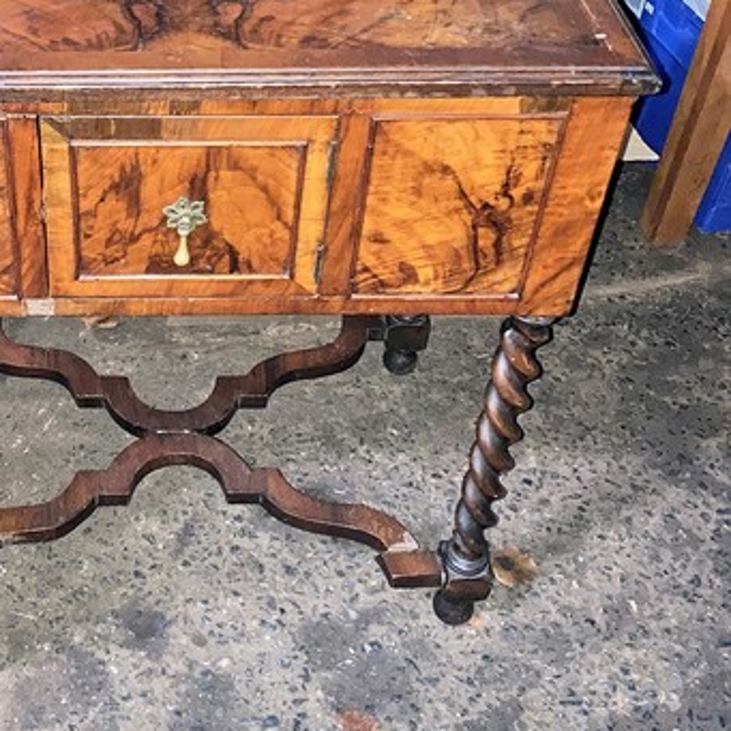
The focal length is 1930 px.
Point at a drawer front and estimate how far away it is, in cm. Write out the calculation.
Position in the image: (185, 204)
Edges: (46, 209), (324, 200)
Size in pixels = sqrt((324 - 46)^2 + (209 - 200)^2) = 278 px
Physical size ≈ 23.8 cm
Distance from the camera = focal length * physical size / size in pixels = 1930 * 23.8 / 278 = 165.2 cm
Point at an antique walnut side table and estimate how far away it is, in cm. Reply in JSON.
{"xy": [181, 112], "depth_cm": 158.4}
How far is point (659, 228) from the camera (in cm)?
254.1
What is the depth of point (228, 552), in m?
2.099
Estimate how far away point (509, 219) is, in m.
1.674
